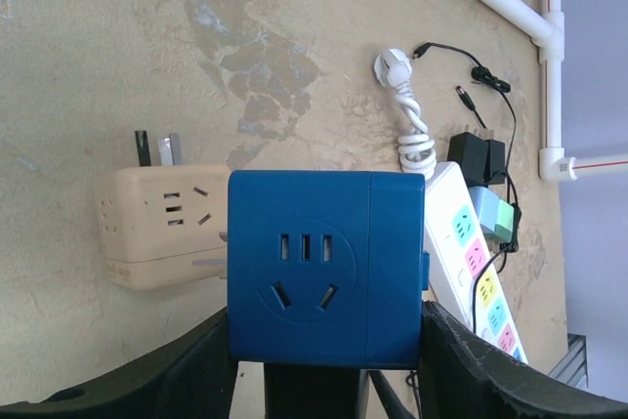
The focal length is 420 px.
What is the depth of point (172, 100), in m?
0.251
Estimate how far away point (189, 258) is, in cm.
20.2
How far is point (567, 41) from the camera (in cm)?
66.9
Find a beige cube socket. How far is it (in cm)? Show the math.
Pixel: (159, 202)
Endpoints: (162, 166), (164, 285)
Size in the image = √((164 - 162)² + (285 - 166)²) = 119 px
Actual size ≈ 5.5 cm
Depth = focal length × actual size / size in the image = 420 × 5.5 / 119 = 19.4 cm
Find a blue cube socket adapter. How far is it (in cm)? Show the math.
Pixel: (325, 258)
Endpoints: (228, 268), (427, 270)
Size in the image = √((427 - 228)² + (270 - 268)²) = 199 px
Actual size ≈ 5.8 cm
Depth = focal length × actual size / size in the image = 420 × 5.8 / 199 = 12.2 cm
